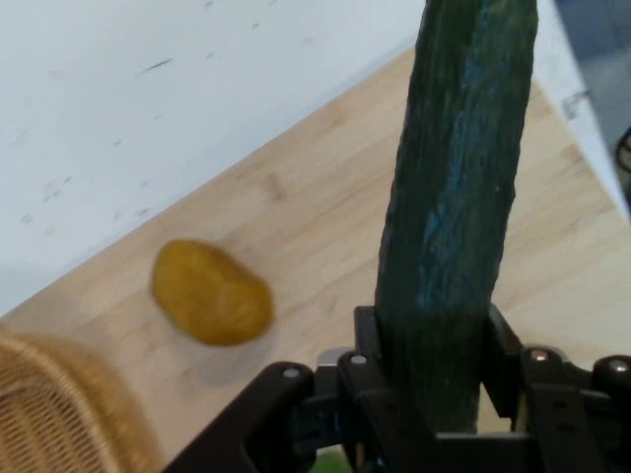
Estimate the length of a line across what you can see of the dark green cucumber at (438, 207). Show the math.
Actual size ≈ 3.1 cm
Edges: (390, 199), (507, 219)
Apparent size = √((507 − 390)² + (219 − 199)²) = 119 px
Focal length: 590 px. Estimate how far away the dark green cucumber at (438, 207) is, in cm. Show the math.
Distance from the camera = focal length × actual size ÷ apparent size = 590 × 3.1 ÷ 119 = 15.4 cm
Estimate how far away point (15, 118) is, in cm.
54.2
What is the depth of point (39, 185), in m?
0.53
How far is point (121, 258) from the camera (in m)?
0.47
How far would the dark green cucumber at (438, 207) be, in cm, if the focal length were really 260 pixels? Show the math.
Distance from the camera = focal length × actual size ÷ apparent size = 260 × 3.1 ÷ 119 = 6.8 cm
